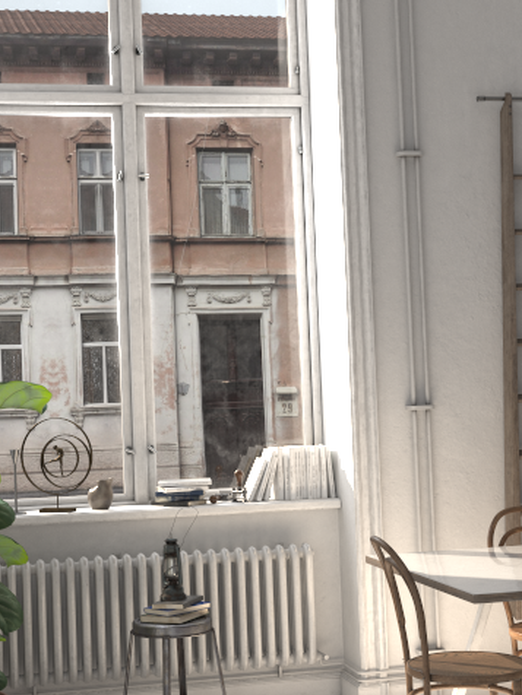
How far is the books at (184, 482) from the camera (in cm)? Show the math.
Endpoints: (157, 482), (212, 482)
True size ~ 25.3 cm
Apparent size = 212 - 157 = 55 px
Focal length ~ 1300 px
Distance from the camera = focal length * true size / apparent size = 1300 * 25.3 / 55 = 598.0 cm
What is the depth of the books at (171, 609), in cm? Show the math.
Endpoints: (141, 616), (210, 607)
True size ~ 29.0 cm
Apparent size = sqrt((210 - 141)**2 + (616 - 607)**2) = 70 px
Distance from the camera = focal length * true size / apparent size = 1300 * 29.0 / 70 = 538.6 cm
